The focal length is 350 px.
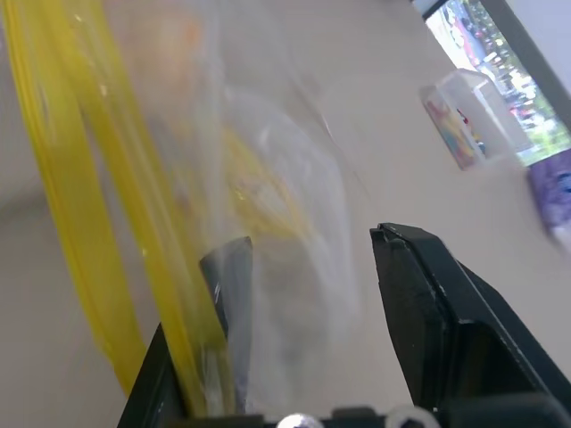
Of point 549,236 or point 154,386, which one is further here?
point 549,236

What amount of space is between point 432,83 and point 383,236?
1.225 ft

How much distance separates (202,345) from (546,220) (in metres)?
0.485

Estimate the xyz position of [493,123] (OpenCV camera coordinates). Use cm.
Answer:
(23.9, -10.2, 39.5)

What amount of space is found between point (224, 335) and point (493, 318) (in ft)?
0.161

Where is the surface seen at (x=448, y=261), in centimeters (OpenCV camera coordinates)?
(3.3, 1.0, 6.9)

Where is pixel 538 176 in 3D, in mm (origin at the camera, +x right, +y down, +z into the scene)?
(329, -48, 449)

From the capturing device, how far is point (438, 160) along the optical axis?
0.330m

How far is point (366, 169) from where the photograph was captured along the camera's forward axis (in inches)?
9.71

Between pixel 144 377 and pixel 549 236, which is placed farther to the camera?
pixel 549 236

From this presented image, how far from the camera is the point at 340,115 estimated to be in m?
0.254

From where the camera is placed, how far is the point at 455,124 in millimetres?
354

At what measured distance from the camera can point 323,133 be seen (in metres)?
0.234

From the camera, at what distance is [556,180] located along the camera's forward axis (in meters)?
0.426

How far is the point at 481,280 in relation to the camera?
0.218 feet

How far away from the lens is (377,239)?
96 millimetres

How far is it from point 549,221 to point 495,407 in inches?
18.20

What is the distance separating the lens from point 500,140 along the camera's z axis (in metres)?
0.390

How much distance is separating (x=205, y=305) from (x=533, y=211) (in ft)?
1.576

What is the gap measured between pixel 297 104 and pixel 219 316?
188 millimetres
